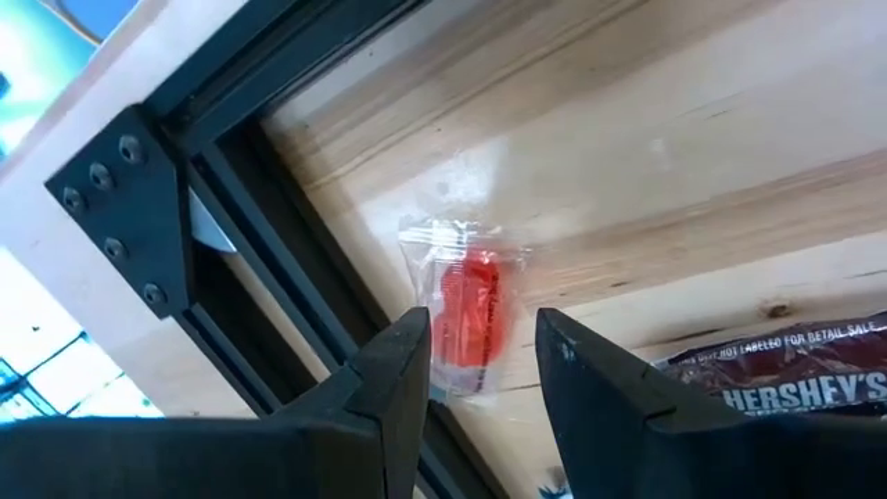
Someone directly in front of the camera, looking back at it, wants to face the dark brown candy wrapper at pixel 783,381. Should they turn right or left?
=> Left.
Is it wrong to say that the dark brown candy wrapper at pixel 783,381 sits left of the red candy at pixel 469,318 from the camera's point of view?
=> Yes.
